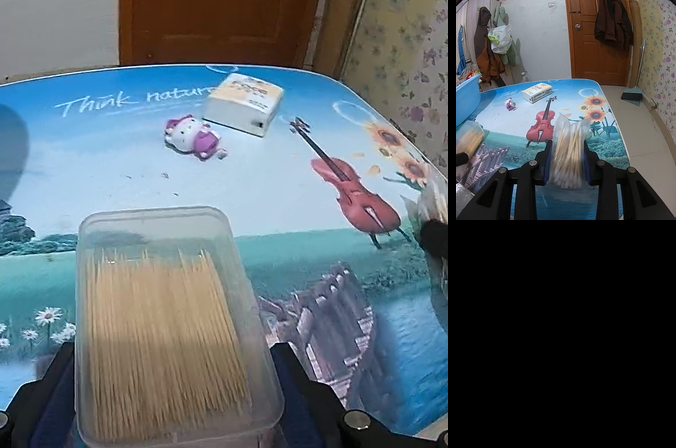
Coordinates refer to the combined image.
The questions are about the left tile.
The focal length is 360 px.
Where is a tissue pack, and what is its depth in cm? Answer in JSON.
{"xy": [244, 101], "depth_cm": 23.4}
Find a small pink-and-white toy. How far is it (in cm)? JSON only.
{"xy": [194, 137], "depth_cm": 21.3}
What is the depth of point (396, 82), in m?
1.09
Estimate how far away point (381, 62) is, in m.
1.13
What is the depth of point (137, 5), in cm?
118.0
